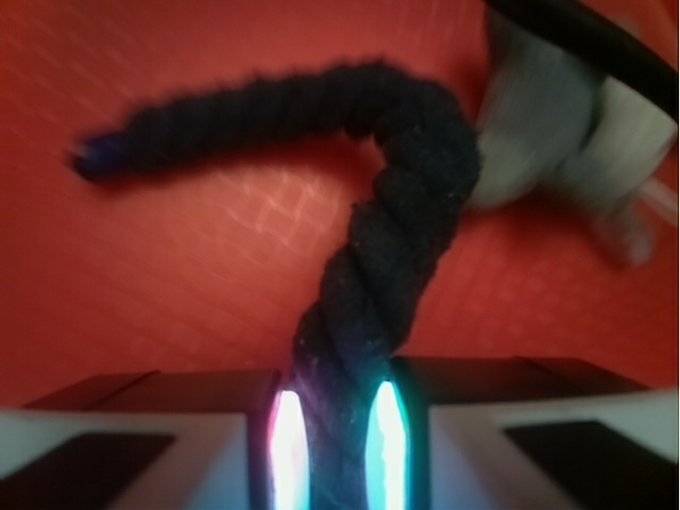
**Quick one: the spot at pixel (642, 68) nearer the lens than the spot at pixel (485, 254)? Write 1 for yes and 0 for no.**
1

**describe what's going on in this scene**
a gripper at the bottom of the frame has its jaws on either side of a dark, twisted, rope-like object that bends over to the left. it's all above a reddish textured surface, with a blurry grey and whitish object and a black cord-like thing at the upper right. the jaws have bright pinkish and cyan glows on their inner edges.

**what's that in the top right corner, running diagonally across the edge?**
a black cable or cord-like thing

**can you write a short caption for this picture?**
a dark twisted rope reaches up between two gripper jaws over a red surface.

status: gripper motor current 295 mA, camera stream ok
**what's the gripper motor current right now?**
295 mA

